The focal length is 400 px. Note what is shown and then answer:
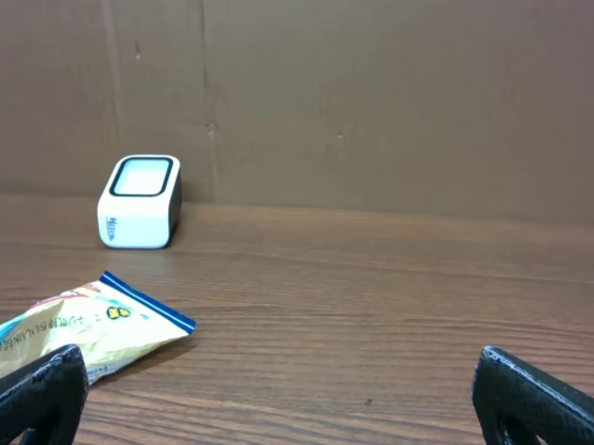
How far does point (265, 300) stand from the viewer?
41.8 centimetres

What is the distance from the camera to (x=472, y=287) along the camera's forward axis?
0.454 m

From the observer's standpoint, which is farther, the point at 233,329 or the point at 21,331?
the point at 233,329

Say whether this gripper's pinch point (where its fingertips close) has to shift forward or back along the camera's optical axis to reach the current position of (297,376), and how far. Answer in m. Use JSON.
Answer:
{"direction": "forward", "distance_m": 0.234}

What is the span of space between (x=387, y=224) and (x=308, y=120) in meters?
0.190

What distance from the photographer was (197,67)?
22.09 inches

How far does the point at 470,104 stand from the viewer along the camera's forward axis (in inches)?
21.96

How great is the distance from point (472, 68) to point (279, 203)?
32.9 centimetres

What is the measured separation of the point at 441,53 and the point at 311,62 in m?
0.170

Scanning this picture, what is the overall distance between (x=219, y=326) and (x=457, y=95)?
0.435m

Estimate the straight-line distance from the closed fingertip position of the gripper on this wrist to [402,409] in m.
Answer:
0.249

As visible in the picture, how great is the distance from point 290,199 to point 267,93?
166 mm

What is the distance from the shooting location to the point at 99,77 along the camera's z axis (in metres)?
0.576

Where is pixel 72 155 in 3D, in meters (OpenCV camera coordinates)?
(-0.365, -0.110, 0.632)

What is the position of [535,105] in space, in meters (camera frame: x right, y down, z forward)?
(0.321, -0.158, 0.553)

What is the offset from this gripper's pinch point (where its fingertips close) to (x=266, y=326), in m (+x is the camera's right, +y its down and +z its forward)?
(-0.024, 0.065, 0.287)

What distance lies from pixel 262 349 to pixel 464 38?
45.9 cm

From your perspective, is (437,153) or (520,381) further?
(437,153)

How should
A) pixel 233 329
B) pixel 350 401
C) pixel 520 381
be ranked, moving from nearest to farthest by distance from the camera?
1. pixel 520 381
2. pixel 350 401
3. pixel 233 329

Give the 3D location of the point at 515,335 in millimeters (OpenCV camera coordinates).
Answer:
(204, 106, 385)

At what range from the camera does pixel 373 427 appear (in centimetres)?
29.0

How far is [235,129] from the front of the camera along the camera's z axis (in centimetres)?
59.6

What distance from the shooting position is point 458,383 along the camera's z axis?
329mm

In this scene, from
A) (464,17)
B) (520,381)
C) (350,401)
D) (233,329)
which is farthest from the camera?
(464,17)

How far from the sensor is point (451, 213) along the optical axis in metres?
0.628

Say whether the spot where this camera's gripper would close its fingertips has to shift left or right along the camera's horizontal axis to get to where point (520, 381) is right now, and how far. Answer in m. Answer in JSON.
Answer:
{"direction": "right", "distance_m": 0.048}
